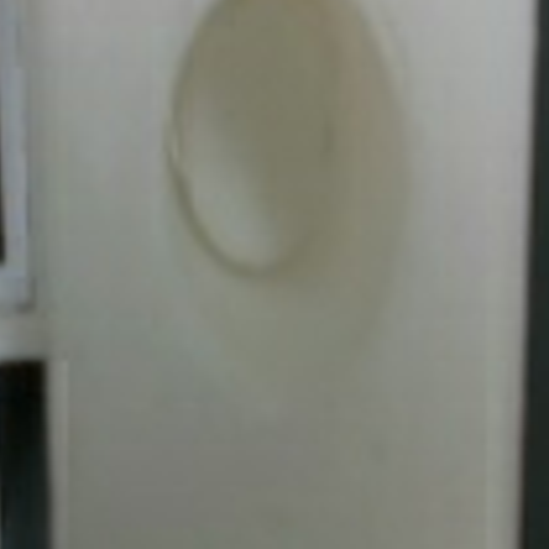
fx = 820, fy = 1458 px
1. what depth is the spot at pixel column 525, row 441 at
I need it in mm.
200 millimeters
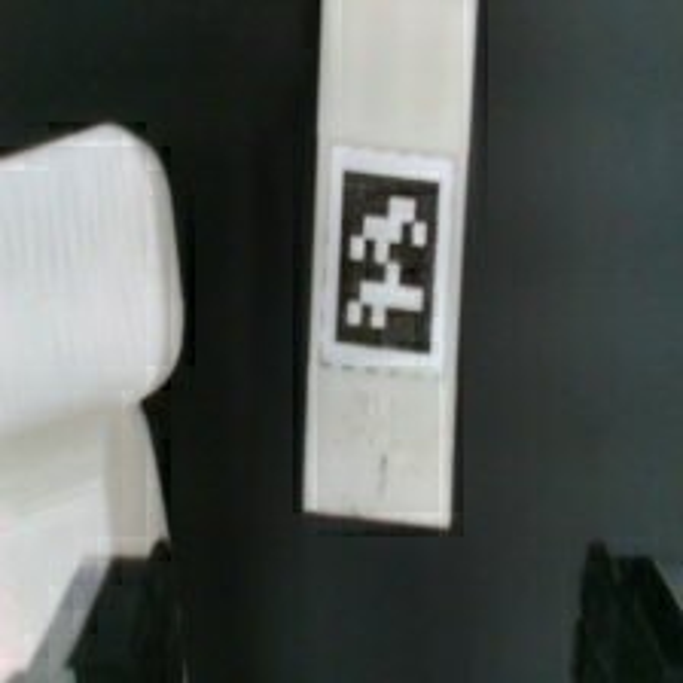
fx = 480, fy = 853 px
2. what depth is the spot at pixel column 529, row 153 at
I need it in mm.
128 millimeters
